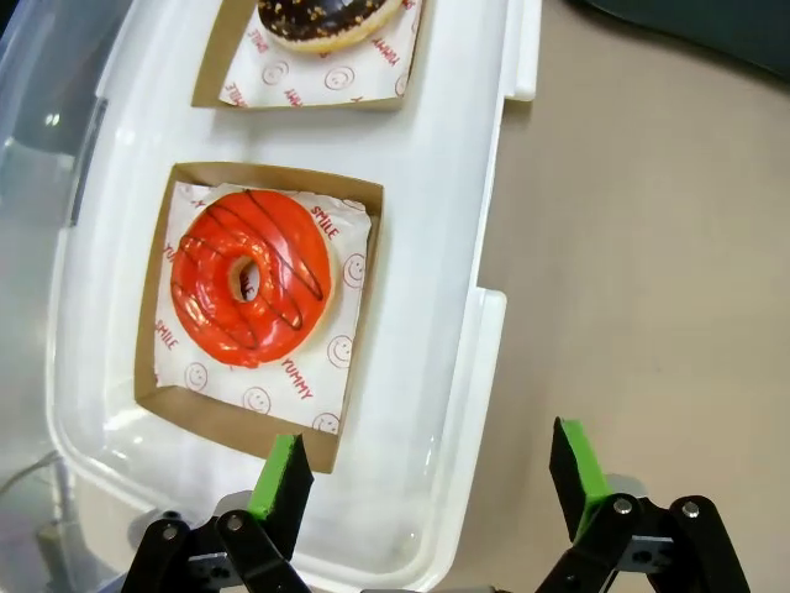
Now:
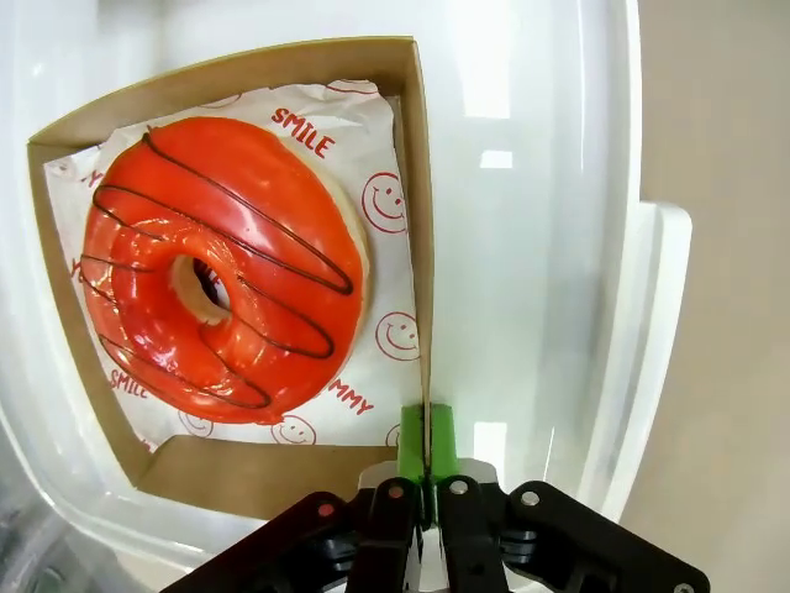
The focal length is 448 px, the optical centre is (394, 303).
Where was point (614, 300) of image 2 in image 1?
[458, 345]
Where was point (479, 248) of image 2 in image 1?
[393, 314]
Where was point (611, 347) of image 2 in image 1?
[454, 374]
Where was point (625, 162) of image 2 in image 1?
[472, 270]
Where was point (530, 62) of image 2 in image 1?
[438, 216]
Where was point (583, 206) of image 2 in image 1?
[454, 298]
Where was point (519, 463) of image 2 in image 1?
[400, 464]
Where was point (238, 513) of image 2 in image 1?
[211, 444]
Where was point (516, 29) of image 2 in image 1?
[435, 198]
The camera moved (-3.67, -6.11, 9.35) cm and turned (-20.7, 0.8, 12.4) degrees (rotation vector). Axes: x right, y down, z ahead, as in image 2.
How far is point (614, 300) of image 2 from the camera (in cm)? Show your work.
In image 1: (458, 345)
Lens distortion: too large to triangulate
Depth by eye ≈ 11.1 cm
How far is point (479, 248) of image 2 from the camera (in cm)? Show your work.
In image 1: (393, 314)
Lens distortion: small
With the camera's turn undone = (393, 314) rotated by (20.7, -0.8, -12.4) degrees = (371, 148)
Disparity in x = 371 - 479 = -108 px
Pixels from centre = 371 - 394 = -23 px
Depth = (focal length × move right - pixels from centre × move ahead) / disparity = (448 × (-3.67) - (-23) × 9.35) / (-108) = (-1644.16 - (-215.05)) / (-108) = -1429.11 / (-108) = 13.2 cm
